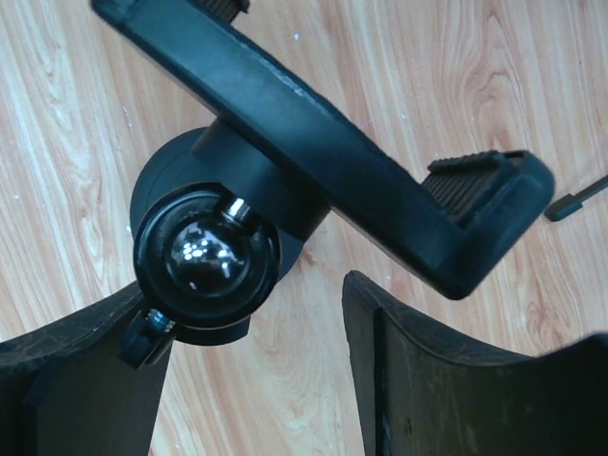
**Question:** Compare the empty phone stand located at (204,251) with the point at (77,299): which one is closer to the camera?
**Answer:** The empty phone stand located at (204,251)

**Question:** closer one? the point at (167,116) / the point at (478,316)
**Answer:** The point at (167,116)

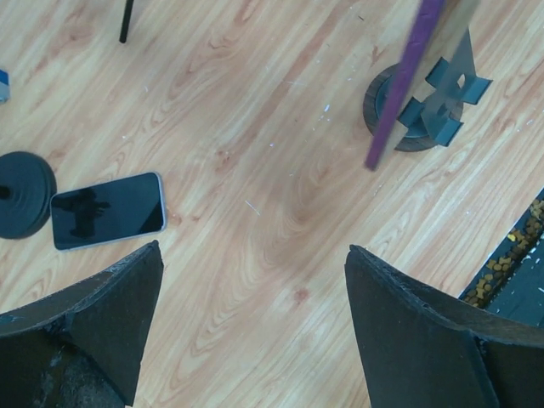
**Question:** Compare the point at (376,302) with the tall stand located at (17,193): which one is closer to the camera?
**Answer:** The point at (376,302)

**Question:** closer one? the point at (79,334) / the point at (317,97)
**Answer:** The point at (79,334)

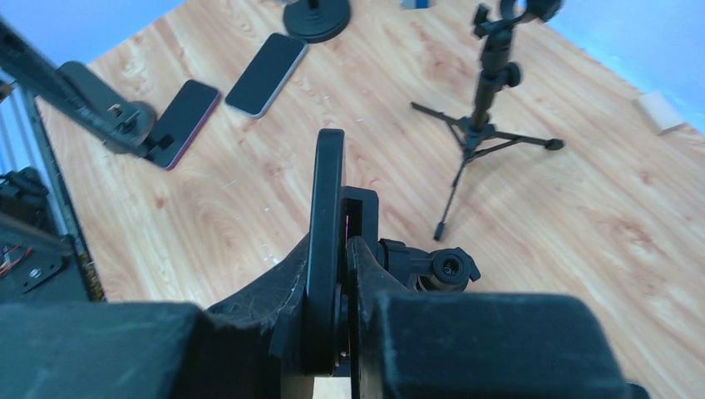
**Question:** Compare the point at (684,150) with the phone located at (327,191): which one is closer to the camera?
**Answer:** The phone located at (327,191)

**Question:** closer one? the point at (424,85) / the point at (675,264)
**Answer:** The point at (675,264)

